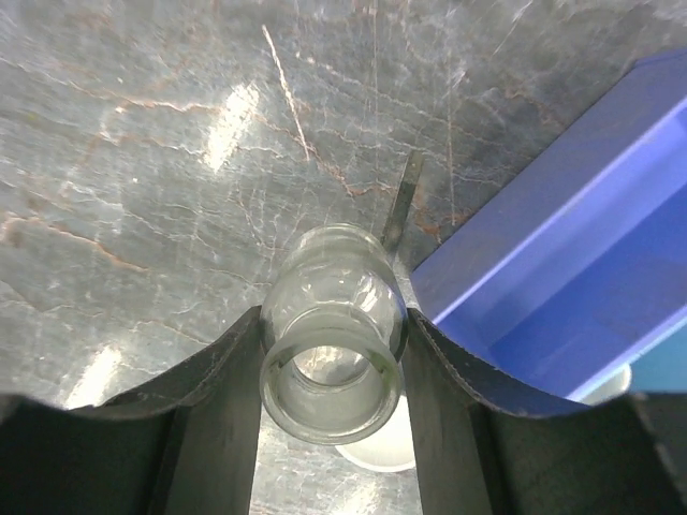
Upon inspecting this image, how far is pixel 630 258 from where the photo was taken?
0.730 ft

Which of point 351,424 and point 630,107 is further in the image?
point 630,107

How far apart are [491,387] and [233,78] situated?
0.199 meters

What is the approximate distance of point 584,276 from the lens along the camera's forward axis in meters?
0.239

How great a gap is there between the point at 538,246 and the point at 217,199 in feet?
0.604

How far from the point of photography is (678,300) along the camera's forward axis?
181mm

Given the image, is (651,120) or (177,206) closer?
(651,120)

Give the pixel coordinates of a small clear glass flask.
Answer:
[332, 370]

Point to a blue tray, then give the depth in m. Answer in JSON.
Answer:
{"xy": [581, 279], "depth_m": 0.239}

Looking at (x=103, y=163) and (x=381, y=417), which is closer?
(x=381, y=417)

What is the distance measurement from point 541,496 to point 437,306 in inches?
5.36

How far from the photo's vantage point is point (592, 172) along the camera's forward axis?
0.169 meters

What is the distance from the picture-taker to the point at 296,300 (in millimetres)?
127

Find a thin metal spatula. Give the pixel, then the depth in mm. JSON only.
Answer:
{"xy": [403, 204], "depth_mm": 236}

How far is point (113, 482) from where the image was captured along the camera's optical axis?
50 millimetres

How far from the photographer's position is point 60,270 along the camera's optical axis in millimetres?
246

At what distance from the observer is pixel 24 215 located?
23.5cm

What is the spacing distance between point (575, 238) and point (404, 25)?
15.1 centimetres

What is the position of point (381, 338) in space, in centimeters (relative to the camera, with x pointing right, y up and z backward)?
(1.2, -2.4, -12.5)

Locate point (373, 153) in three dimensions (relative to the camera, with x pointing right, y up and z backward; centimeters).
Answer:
(1.7, 5.7, -22.8)
